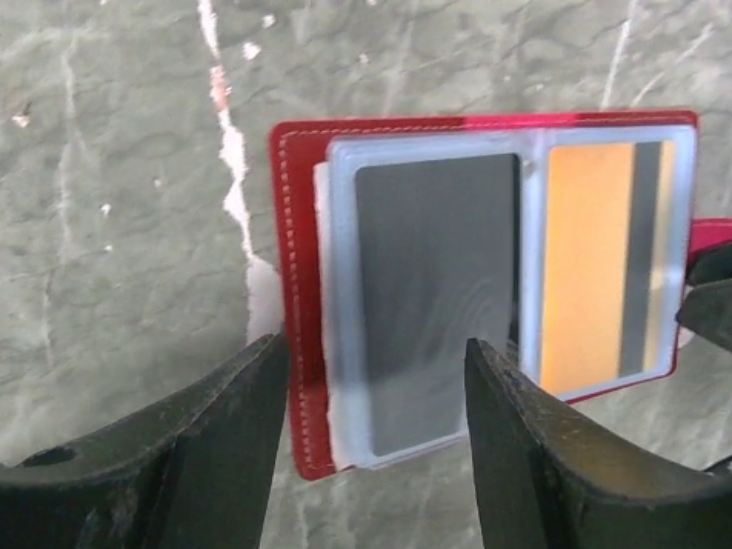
Find the depth of the dark card @ (434, 292). Give it in cm.
Answer: 17.5cm
Quick sanity check: the point at (477, 2) more than 30cm out from the camera?
Answer: No
What is the depth value of the point at (508, 511) in cm?
Answer: 8.7cm
Estimate the distance from the camera to the orange-gold card @ (592, 260). Give it in cm.
Answer: 19.8cm
The point at (332, 440): more than 40cm from the lens or not?
Answer: No
Is the point at (511, 274) located more distant from the camera compared to the point at (156, 535)?
Answer: Yes
